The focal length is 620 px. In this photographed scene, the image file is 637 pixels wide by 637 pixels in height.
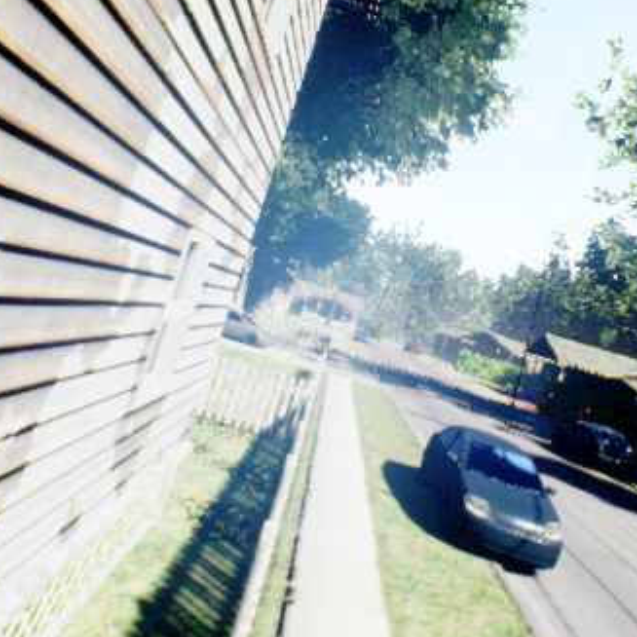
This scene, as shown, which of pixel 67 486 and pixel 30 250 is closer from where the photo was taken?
pixel 30 250

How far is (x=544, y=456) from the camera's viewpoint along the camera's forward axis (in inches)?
968

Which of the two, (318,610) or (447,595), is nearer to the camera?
(318,610)

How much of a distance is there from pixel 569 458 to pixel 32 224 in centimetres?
2703

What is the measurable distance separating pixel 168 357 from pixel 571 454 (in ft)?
84.1

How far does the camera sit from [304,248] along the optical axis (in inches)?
2567

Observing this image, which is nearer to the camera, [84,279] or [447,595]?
[84,279]

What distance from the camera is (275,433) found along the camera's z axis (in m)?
14.7

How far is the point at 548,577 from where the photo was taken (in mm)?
10576

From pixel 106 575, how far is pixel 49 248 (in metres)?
4.81

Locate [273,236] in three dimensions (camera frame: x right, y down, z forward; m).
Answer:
(-3.84, -7.72, 57.06)

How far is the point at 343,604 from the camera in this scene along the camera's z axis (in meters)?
7.44

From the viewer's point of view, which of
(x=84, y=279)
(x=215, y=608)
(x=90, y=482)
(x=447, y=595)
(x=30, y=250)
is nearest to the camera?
(x=30, y=250)

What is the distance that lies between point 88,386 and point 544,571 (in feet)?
30.4

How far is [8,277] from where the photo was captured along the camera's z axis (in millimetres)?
2853

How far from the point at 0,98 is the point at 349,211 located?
5621cm

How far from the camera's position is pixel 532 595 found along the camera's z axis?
962cm

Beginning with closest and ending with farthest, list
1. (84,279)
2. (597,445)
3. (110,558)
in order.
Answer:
(84,279) → (110,558) → (597,445)

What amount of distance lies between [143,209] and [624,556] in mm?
13095

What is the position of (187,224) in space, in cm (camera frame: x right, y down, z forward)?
(-107, -81, 529)

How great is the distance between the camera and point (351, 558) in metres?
8.86

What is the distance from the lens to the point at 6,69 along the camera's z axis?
2.31 metres

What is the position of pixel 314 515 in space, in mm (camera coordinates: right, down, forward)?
(3, 2994, 10166)
